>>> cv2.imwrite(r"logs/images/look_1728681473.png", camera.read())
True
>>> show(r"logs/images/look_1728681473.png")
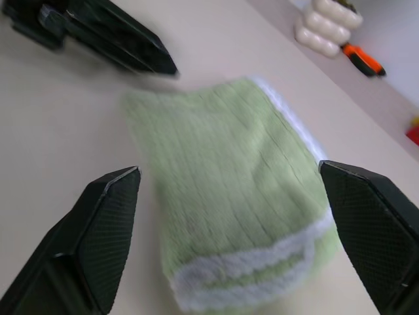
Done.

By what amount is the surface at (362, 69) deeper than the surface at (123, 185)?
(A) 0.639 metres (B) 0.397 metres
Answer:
B
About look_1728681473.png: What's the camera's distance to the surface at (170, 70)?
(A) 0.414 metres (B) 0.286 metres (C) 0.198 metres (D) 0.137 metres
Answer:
C
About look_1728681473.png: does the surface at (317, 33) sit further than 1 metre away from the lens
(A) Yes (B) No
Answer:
B
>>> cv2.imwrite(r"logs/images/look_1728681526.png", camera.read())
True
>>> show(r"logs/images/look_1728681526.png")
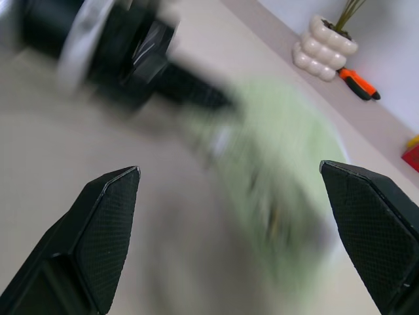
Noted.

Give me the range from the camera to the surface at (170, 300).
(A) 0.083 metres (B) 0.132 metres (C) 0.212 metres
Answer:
B
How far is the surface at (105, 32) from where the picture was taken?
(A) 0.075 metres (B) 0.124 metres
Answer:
B
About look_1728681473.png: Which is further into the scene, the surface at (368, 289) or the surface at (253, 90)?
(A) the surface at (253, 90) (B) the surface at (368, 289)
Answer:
A
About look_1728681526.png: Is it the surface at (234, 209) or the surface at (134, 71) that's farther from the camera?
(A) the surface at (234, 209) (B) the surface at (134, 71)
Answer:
A
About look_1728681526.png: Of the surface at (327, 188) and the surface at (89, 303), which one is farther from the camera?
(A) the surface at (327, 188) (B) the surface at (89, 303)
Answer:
A
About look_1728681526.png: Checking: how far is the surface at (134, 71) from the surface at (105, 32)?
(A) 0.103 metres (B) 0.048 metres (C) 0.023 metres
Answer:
C
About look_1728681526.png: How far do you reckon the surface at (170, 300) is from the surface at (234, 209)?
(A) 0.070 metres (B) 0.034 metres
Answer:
A
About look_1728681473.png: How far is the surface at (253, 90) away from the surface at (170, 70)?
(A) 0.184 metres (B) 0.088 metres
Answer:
B
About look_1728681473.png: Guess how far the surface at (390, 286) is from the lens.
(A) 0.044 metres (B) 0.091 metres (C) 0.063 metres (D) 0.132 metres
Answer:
C
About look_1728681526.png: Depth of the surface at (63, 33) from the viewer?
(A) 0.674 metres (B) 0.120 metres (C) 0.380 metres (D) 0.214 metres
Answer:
B
